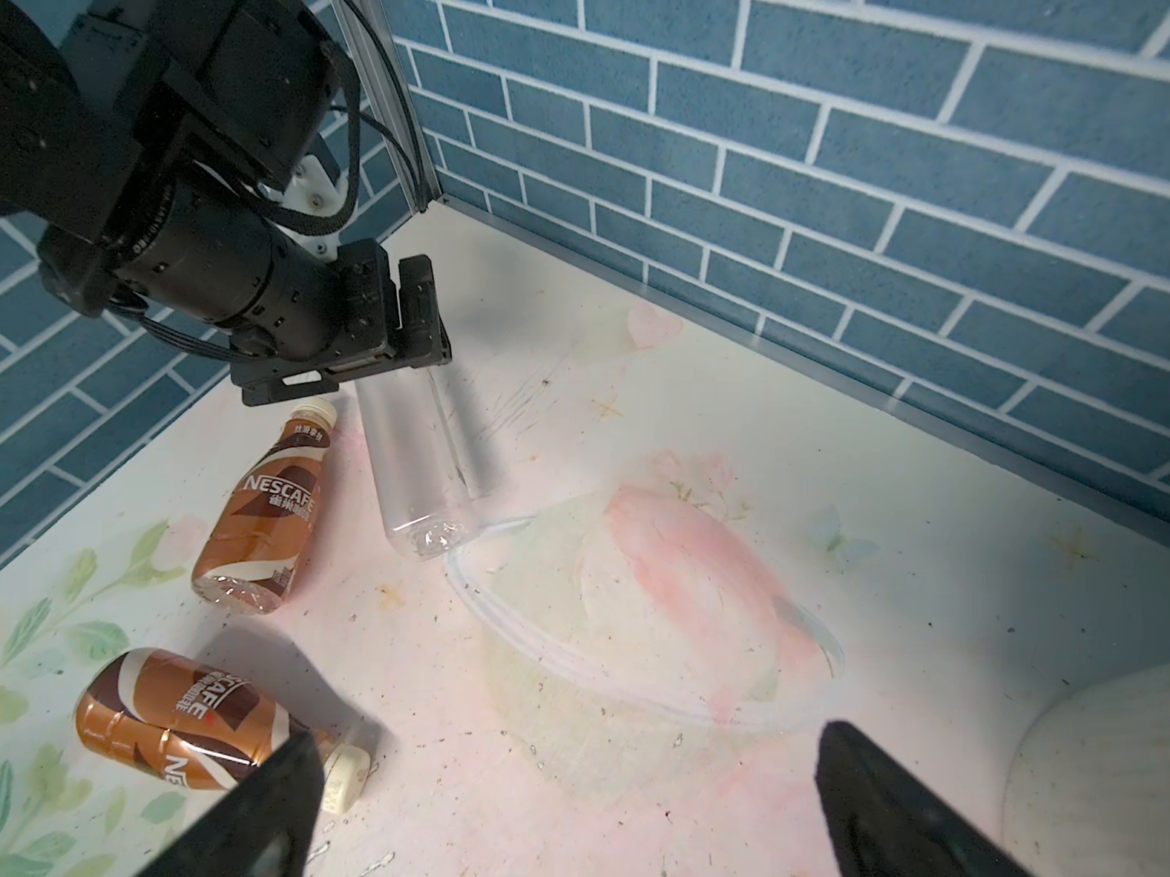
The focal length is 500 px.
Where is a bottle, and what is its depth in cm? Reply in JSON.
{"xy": [242, 573], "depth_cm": 32.6}
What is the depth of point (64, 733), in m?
0.347
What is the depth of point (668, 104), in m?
0.365
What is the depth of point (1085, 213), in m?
0.266
